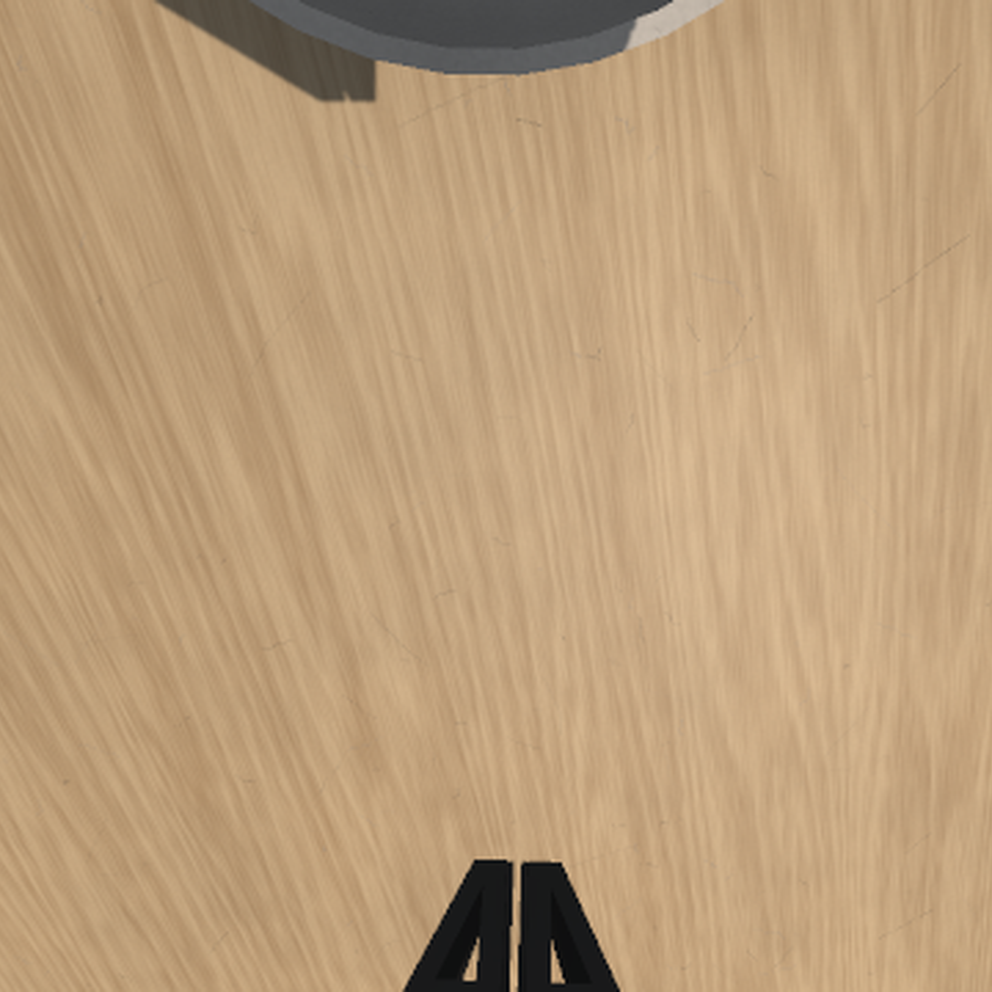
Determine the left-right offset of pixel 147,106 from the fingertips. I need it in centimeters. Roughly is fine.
left 6 cm
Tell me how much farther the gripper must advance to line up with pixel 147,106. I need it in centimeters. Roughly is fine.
approx. 10 cm
